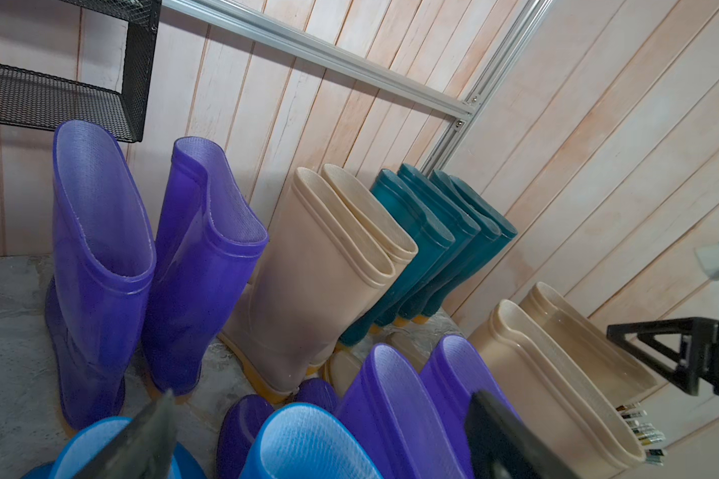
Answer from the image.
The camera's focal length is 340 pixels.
[INFO] the beige boot @ (x=325, y=265) vs the purple rain boot @ (x=213, y=237) gripper proximity: purple rain boot
